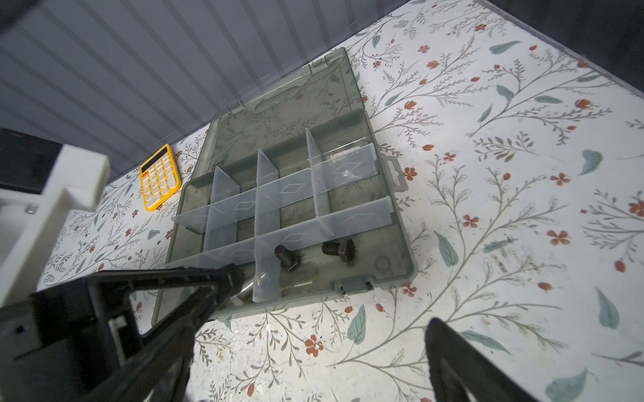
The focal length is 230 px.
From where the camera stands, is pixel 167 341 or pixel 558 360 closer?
pixel 167 341

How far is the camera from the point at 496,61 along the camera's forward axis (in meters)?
0.308

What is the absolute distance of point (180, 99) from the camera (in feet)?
1.638

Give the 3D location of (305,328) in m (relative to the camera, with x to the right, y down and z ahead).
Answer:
(-0.018, 0.127, 0.249)

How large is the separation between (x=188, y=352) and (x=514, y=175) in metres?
0.298

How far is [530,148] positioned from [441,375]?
0.255m

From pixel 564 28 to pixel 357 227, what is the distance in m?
0.375

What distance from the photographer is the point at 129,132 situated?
52.7 cm

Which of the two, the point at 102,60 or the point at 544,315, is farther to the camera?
the point at 102,60

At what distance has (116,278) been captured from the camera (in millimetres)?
115

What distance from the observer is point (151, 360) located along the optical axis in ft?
0.218

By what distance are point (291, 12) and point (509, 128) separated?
399mm

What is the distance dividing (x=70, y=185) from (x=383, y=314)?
251 millimetres

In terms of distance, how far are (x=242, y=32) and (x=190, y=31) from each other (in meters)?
0.092

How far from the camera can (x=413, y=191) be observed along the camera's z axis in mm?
273

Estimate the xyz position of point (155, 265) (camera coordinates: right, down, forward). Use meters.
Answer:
(-0.278, 0.100, 0.376)

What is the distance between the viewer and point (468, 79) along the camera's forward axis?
312mm

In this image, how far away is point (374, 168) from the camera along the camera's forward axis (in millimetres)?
286

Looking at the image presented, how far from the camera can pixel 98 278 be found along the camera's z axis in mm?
109

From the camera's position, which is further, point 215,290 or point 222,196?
point 222,196

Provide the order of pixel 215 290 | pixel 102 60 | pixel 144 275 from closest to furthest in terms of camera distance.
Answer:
pixel 144 275, pixel 215 290, pixel 102 60

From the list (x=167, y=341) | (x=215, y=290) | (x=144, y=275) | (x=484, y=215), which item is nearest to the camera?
(x=167, y=341)

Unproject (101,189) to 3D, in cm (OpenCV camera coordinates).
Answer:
(-13.2, -0.6, 13.2)
